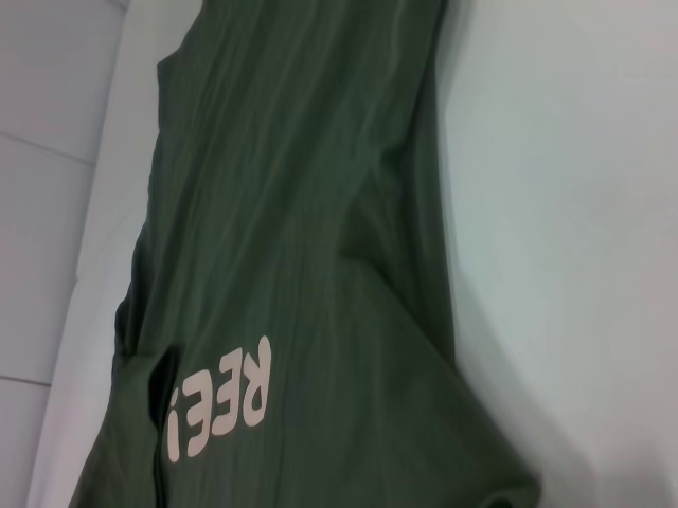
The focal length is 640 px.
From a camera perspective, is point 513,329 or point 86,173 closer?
point 513,329

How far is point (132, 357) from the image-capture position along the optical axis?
561 mm

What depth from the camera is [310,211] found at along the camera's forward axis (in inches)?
14.90

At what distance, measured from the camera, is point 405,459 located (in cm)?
25.1

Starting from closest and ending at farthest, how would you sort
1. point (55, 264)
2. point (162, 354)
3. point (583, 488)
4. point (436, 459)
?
point (583, 488) < point (436, 459) < point (162, 354) < point (55, 264)

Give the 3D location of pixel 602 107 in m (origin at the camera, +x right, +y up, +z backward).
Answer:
(0.095, 0.055, -0.238)

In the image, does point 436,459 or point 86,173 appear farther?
point 86,173

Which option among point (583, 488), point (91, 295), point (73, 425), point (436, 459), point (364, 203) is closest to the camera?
point (583, 488)

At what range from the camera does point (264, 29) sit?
1.802ft

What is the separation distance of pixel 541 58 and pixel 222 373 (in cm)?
28.3

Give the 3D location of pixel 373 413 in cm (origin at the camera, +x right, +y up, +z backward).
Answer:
(1.2, -6.6, -27.2)

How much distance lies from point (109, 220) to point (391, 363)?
73.3 centimetres

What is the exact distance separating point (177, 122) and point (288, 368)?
0.45 meters

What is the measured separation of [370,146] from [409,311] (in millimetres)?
91

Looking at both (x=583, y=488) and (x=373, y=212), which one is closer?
(x=583, y=488)

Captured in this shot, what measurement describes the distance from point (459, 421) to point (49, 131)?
1.07 meters

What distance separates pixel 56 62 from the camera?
3.805ft

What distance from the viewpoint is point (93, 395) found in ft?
2.37

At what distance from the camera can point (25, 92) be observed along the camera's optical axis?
3.639 ft

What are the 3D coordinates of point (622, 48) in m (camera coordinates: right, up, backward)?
(0.102, 0.077, -0.237)

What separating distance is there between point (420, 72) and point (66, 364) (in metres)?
0.76

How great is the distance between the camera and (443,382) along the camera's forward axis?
25.8 cm

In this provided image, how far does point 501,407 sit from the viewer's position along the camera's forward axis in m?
0.24
